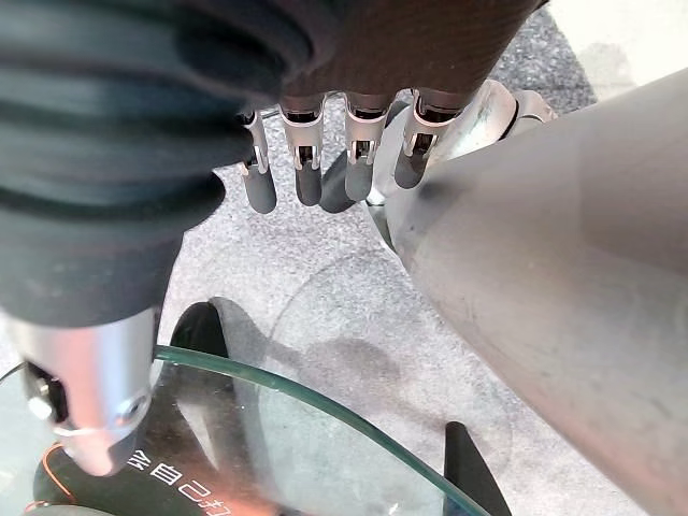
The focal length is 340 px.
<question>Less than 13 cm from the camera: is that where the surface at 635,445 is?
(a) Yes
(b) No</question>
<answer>(a) Yes</answer>
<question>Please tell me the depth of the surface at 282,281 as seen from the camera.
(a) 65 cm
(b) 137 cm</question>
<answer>(a) 65 cm</answer>
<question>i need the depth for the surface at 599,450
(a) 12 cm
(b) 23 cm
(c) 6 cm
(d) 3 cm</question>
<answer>(c) 6 cm</answer>
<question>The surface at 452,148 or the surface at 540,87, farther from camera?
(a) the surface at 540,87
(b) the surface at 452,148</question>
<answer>(a) the surface at 540,87</answer>
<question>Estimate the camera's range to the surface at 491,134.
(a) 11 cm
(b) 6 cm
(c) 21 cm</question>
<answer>(c) 21 cm</answer>
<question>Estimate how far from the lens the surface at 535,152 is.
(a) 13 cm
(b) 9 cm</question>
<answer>(b) 9 cm</answer>
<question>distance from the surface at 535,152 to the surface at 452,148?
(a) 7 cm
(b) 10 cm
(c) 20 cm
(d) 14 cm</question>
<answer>(d) 14 cm</answer>
